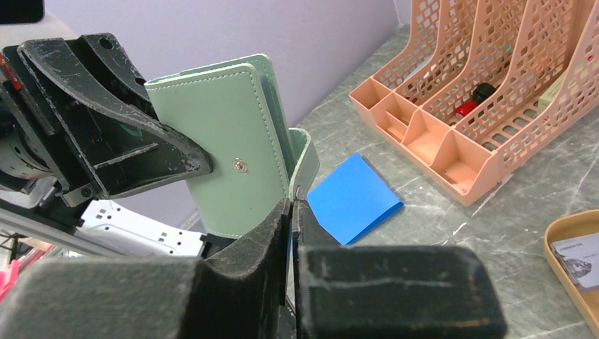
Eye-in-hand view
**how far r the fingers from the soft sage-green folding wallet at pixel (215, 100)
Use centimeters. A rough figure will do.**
7 centimeters

